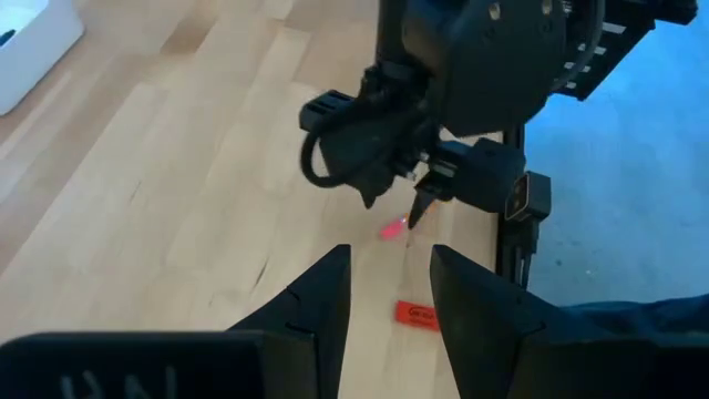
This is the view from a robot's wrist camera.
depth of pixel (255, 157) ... 42.2 cm
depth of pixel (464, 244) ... 39.0 cm
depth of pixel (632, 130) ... 154.7 cm
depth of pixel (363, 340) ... 33.9 cm
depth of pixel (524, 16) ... 15.5 cm
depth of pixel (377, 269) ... 37.1 cm
